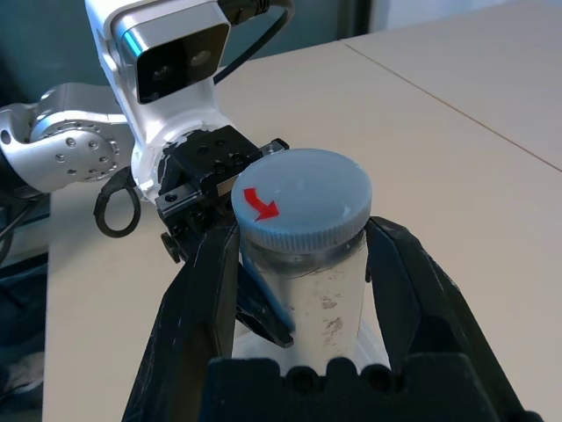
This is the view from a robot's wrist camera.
From the camera's viewpoint, the closer of the cap @ 304,199 and the point at 76,340 is the cap @ 304,199.
As the crow flies, the cap @ 304,199 to the point at 93,125 is 14 centimeters.
The distance from the point at 62,211 to the point at 76,340 is 18 centimeters.
Taking depth into account, the point at 517,125 and the point at 395,90 are 17 centimeters apart.
As for the point at 62,211 and the point at 69,178, the farther away is the point at 62,211.
